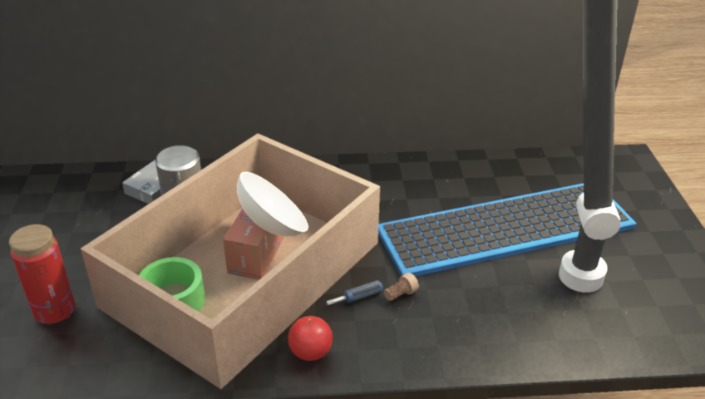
How far back from the lens is pixel (583, 200)?
A. 113.1 cm B. 173.9 cm
-> A. 113.1 cm
I want to know how far the jar near (41, 273) is from the camera.
A. 105.7 cm B. 158.6 cm C. 70.4 cm
-> A. 105.7 cm
is the camera less than 70 cm away from the box near (249, 248)
A. No B. Yes
-> A. No
Looking at this photo, what's the depth of pixel (179, 169)?
A. 125.5 cm B. 46.1 cm C. 76.0 cm
-> A. 125.5 cm
What's the range from the camera to the bowl near (272, 204)?
A. 121.7 cm B. 46.9 cm C. 75.5 cm
-> A. 121.7 cm
How far does the bolt near (401, 287) lie from the point of view of this shot?
A. 55.8 cm B. 115.9 cm C. 26.9 cm D. 13.0 cm
-> B. 115.9 cm
Determine the distance from the jar near (41, 273) to the box near (249, 248).
A. 48.5 cm B. 29.8 cm
-> B. 29.8 cm
What distance is pixel (97, 177) from the camera at?
A. 141.6 cm B. 283.6 cm
-> A. 141.6 cm
